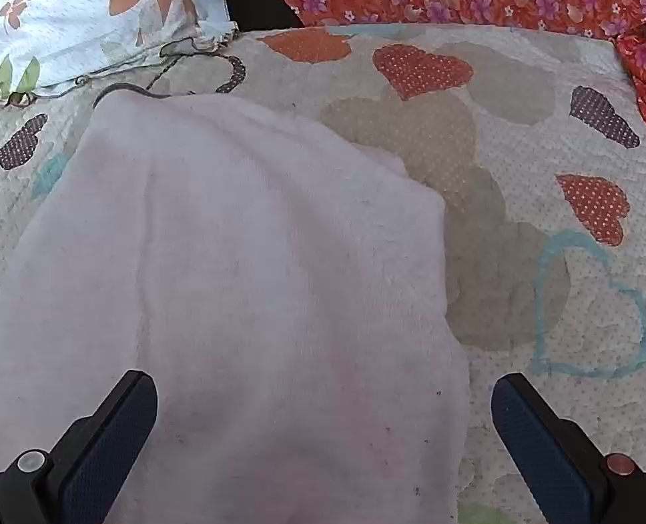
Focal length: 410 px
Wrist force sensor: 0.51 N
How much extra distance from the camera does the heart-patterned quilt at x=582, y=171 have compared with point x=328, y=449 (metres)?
The depth of the heart-patterned quilt at x=582, y=171 exceeds that of point x=328, y=449 by 0.120 meters.
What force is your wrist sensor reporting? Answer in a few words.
0.51 N
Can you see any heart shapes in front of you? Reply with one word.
Yes
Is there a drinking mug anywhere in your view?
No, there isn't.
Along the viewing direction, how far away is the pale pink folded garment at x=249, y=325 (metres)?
Relative to the camera, the pale pink folded garment at x=249, y=325 sits at a depth of 0.150 meters.
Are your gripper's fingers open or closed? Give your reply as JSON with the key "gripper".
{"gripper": "open"}
